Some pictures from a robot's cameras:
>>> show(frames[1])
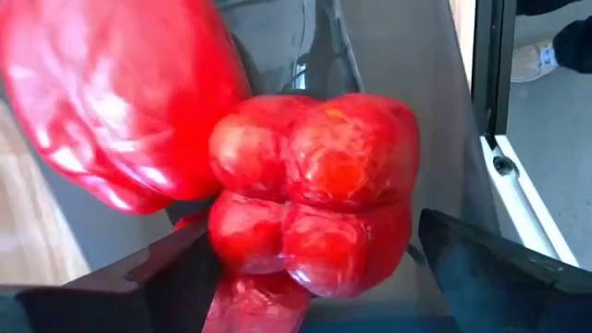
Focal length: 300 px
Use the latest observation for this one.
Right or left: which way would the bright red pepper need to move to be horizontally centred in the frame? Right
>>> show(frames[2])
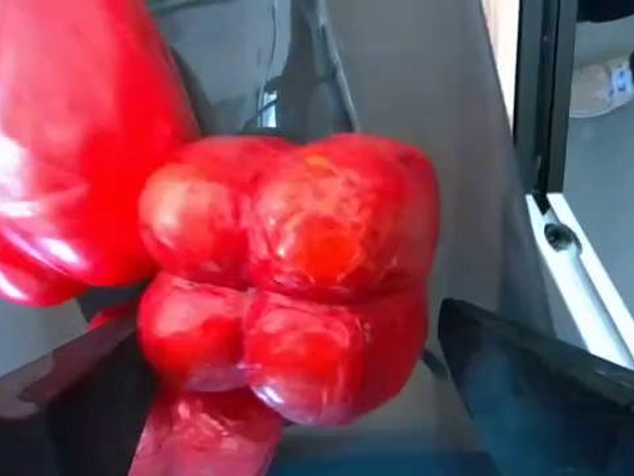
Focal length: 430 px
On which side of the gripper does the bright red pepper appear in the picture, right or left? Left
